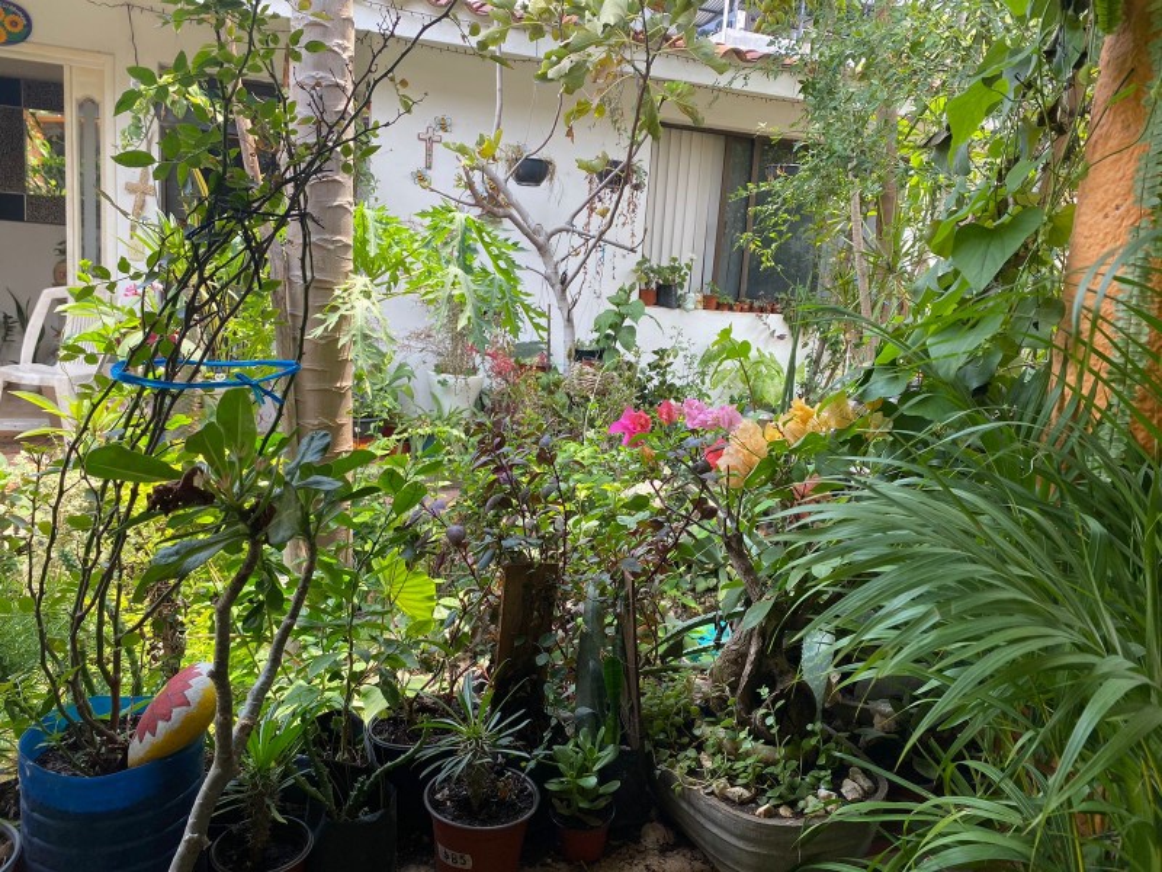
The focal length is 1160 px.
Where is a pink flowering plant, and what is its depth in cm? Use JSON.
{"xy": [748, 525], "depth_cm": 196.1}
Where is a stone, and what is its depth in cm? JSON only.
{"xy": [175, 715], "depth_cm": 157.5}
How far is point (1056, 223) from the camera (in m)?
1.71
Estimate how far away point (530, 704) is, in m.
2.01
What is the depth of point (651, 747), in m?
1.97
